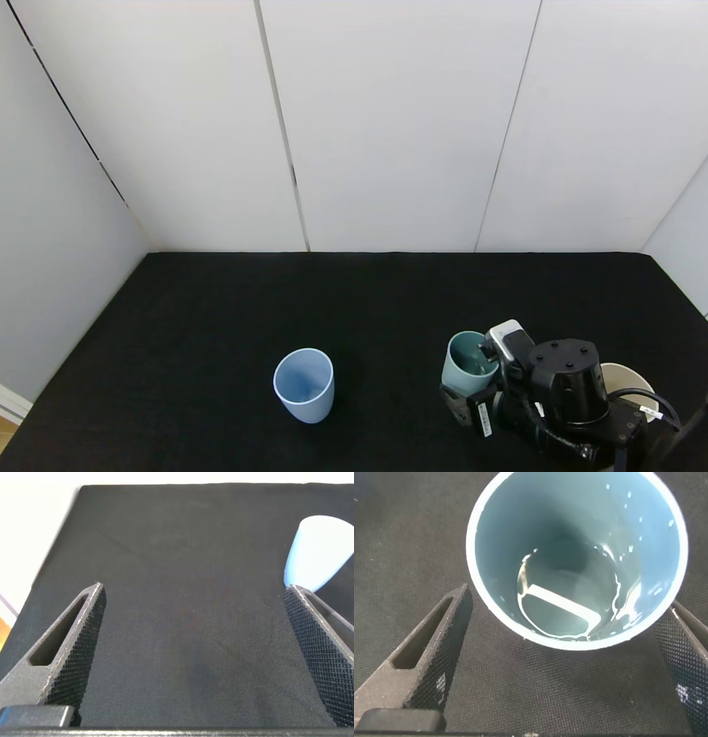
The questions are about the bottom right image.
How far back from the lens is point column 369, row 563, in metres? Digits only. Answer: 0.197
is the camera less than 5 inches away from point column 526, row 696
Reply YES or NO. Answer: NO
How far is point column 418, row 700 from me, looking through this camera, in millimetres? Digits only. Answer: 75
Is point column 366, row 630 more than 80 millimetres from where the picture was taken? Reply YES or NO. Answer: YES
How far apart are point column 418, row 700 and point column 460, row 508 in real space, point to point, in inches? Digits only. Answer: 6.4
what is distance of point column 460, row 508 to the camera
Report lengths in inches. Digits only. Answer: 7.7
